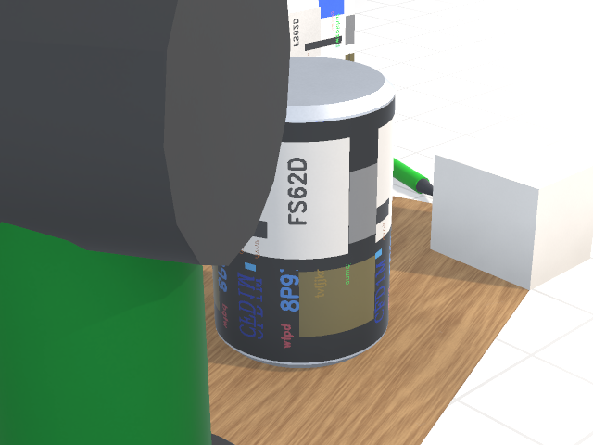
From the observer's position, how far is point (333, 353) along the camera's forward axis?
420mm

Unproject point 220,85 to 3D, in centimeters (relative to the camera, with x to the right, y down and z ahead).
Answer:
(-1.6, -2.8, 21.8)

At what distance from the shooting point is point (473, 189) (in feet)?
1.613

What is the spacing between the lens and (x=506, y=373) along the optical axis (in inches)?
16.60

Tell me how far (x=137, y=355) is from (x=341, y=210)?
168mm

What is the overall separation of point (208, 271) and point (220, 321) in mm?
72

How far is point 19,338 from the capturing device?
233 millimetres

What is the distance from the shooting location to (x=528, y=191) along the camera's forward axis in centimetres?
46.7

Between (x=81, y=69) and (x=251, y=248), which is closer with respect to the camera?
(x=81, y=69)

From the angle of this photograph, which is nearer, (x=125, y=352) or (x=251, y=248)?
(x=125, y=352)

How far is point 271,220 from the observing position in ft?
1.297

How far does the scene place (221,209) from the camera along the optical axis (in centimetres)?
22.7

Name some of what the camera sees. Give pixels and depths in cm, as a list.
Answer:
- block [512, 208]: 47.7 cm

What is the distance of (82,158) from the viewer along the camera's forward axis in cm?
20.0

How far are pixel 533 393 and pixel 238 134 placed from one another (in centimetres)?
22.2

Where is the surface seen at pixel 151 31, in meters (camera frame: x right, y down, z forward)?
(-0.026, -0.034, 0.191)

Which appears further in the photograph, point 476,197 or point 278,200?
point 476,197

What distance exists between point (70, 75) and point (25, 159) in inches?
0.80
